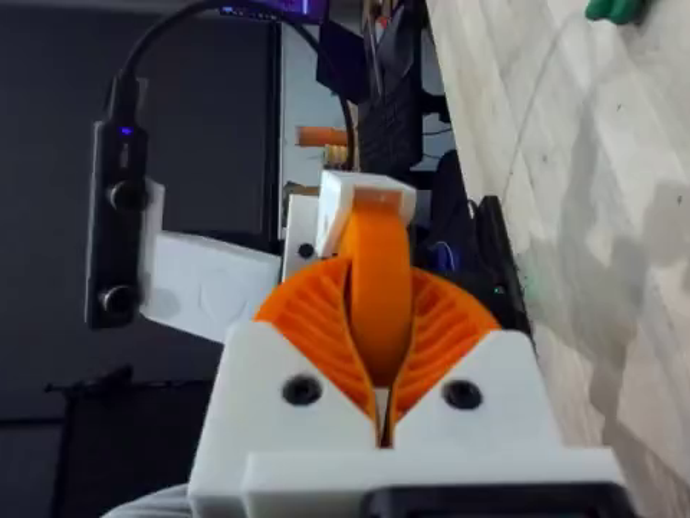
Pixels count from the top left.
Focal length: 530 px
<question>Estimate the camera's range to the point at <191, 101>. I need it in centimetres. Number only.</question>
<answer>208</answer>
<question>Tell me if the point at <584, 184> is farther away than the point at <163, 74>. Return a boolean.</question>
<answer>False</answer>
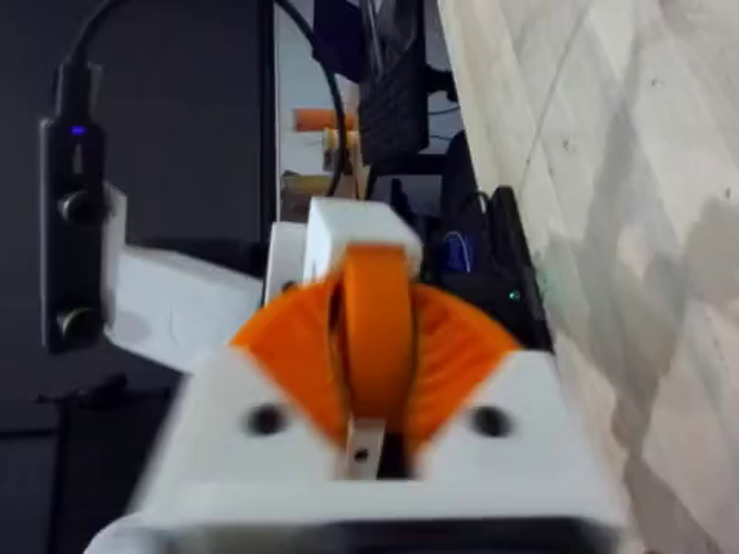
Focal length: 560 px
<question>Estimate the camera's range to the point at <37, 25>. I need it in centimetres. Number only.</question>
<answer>190</answer>
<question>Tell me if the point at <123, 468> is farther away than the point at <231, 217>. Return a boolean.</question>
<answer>False</answer>
